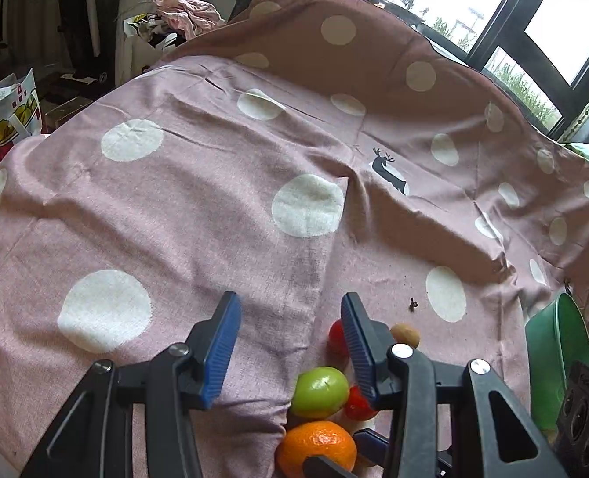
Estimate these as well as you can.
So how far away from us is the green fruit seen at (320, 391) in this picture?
137 mm.

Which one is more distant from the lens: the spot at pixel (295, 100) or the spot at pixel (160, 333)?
The spot at pixel (295, 100).

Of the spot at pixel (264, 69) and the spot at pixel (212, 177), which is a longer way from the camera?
The spot at pixel (264, 69).

